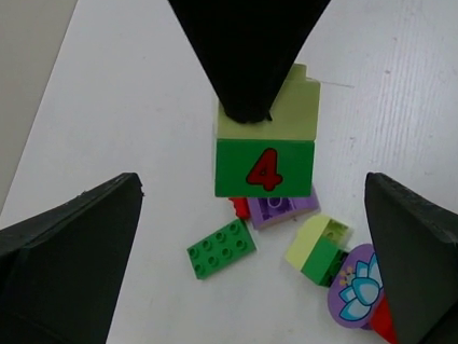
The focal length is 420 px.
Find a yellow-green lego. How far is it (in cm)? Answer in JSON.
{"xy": [319, 226], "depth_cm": 32.6}
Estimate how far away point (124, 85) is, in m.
0.513
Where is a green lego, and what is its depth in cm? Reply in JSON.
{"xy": [231, 243], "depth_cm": 38.6}
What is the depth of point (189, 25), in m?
0.105
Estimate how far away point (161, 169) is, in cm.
45.4
